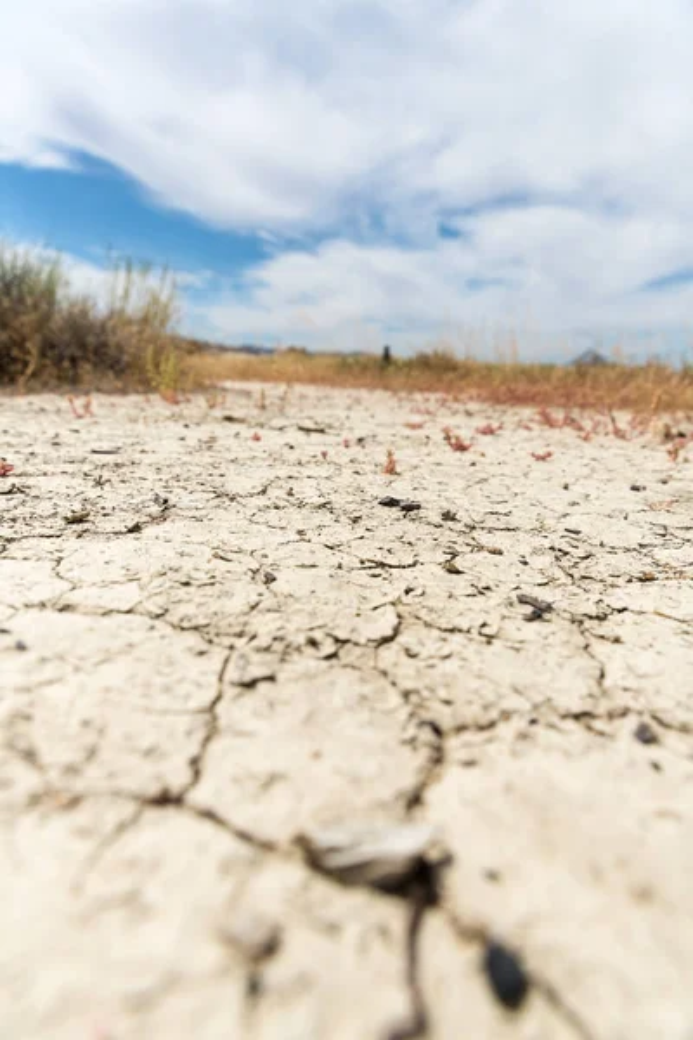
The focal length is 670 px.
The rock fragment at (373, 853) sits 7.8 in from the camera.
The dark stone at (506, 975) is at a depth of 6.7 in.
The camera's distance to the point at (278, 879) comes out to 7.5 in.
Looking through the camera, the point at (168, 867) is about 7.6 in away.
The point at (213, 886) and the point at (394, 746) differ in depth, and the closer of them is the point at (213, 886).
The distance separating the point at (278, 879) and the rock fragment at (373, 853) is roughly 1.1 in.
